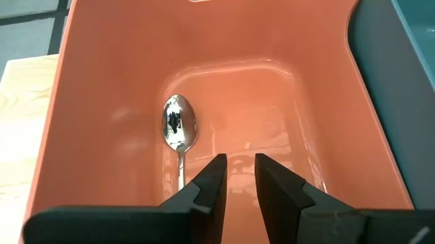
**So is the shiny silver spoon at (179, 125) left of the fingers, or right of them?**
Left.

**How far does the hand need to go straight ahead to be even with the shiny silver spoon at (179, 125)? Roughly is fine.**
Approximately 9 centimetres.

